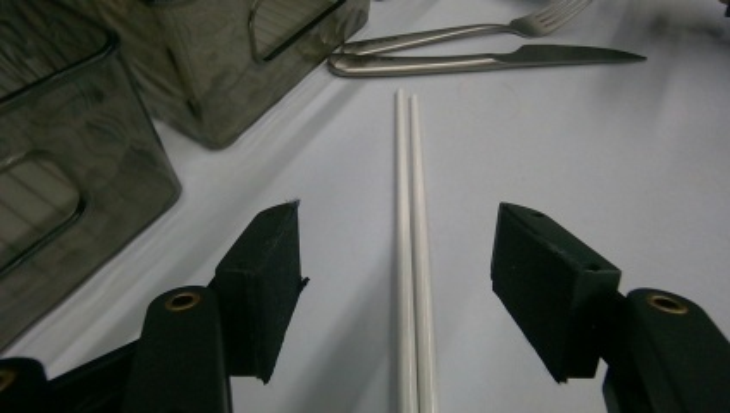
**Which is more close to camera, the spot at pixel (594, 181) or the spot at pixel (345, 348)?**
The spot at pixel (345, 348).

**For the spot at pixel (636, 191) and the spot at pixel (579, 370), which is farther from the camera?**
The spot at pixel (636, 191).

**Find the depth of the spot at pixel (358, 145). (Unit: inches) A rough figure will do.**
8 inches.

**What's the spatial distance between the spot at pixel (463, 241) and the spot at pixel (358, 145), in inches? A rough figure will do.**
3 inches.

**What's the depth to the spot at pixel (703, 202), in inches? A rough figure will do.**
8 inches.

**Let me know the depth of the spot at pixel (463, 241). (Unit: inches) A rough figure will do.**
7 inches.

